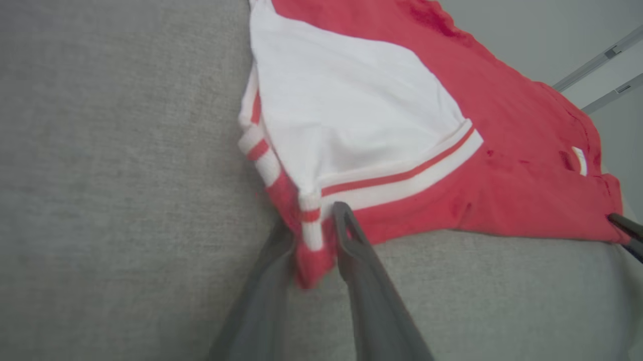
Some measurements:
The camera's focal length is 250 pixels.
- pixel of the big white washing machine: No big white washing machine in view.
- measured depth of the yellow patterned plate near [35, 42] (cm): Not found.
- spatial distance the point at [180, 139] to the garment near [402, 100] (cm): 10.8
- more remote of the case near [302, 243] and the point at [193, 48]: Can't see any case.
